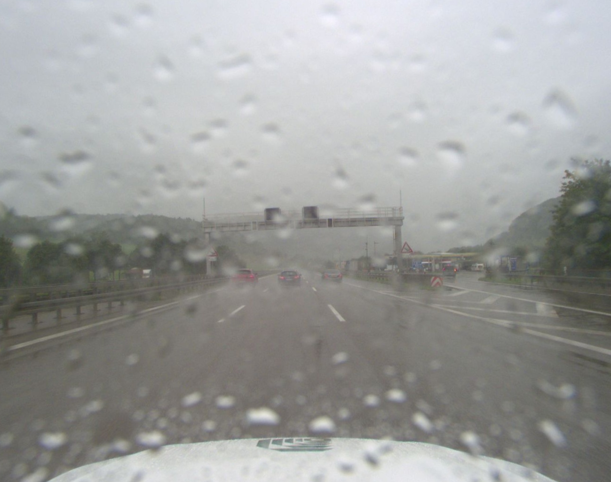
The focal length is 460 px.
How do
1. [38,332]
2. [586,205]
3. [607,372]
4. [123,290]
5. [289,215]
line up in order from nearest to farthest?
1. [607,372]
2. [38,332]
3. [123,290]
4. [586,205]
5. [289,215]

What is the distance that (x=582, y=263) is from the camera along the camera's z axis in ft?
115

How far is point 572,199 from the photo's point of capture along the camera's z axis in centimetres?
3609

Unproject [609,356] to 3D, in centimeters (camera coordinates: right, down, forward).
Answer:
(496, 189, 758)

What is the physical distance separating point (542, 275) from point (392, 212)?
1322 centimetres

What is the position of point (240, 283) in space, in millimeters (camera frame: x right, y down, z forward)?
(-5203, 3341, 35538)

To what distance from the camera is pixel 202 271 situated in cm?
4070

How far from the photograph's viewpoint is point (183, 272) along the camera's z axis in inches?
1586

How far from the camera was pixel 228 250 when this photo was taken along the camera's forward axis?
41.3 metres

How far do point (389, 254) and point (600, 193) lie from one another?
16.5 m

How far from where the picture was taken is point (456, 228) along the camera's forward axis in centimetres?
3091

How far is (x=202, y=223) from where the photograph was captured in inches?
1609

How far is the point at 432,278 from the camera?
1234 inches

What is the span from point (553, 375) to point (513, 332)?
4.11 meters

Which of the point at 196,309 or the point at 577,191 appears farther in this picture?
the point at 196,309

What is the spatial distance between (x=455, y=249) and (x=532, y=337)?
21804mm

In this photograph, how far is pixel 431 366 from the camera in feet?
99.2

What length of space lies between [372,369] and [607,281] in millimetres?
24606

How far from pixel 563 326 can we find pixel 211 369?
894cm

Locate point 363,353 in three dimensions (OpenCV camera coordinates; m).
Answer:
(1.01, 1.97, 8.05)

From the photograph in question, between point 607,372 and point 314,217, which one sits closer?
point 607,372

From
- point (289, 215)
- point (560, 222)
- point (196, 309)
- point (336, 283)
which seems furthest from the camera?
point (289, 215)

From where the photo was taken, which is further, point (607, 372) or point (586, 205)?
point (586, 205)
